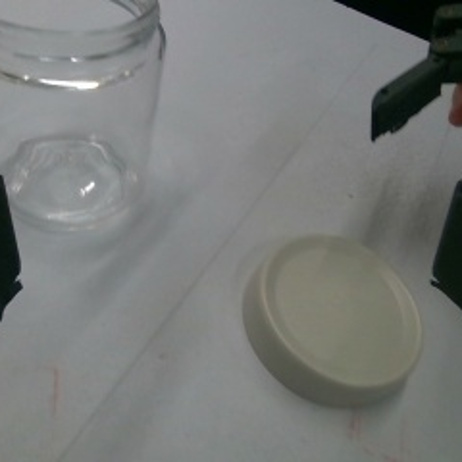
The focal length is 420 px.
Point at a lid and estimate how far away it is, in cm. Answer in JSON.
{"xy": [333, 318], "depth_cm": 19.3}
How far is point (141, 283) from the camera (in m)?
0.205
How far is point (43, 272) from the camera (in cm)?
19.8
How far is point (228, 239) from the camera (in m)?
0.233
